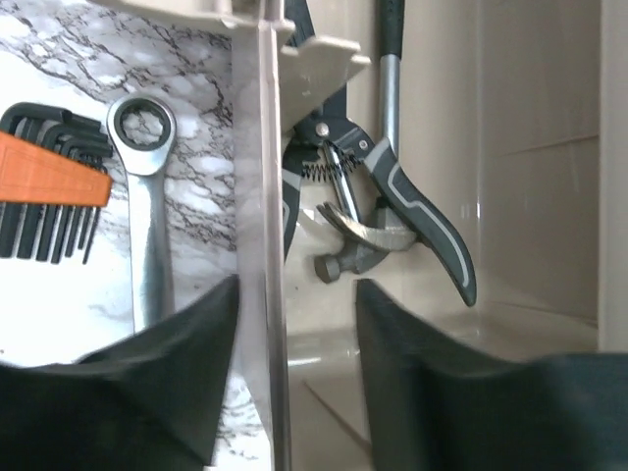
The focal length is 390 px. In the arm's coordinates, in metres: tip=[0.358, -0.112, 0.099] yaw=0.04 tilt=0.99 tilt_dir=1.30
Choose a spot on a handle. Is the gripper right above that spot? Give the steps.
Handle: at (410, 205)
Spot straight below the gripper: (247, 278)
Offset right in the image ≈ 0.079 m
Offset up in the image ≈ 0.041 m
Image right, in the arm's axes = (cos(yaw), sin(yaw)) = (cos(0.04), sin(0.04)) = (0.999, 0.040)
Image up, in the arm's axes = (-sin(yaw), cos(yaw)) = (-0.040, 0.999)
Move = offset right × image right + offset up × image up = 0.079 × (0.999, 0.040) + 0.041 × (-0.040, 0.999) = (0.077, 0.044) m
Goal = tip + move = (0.358, -0.112) + (0.077, 0.044) = (0.435, -0.068) m
Distance to move = √(0.077² + 0.044²) = 0.089 m
Lined up (within 0.02 m)? 0.089 ≥ 0.02, so no
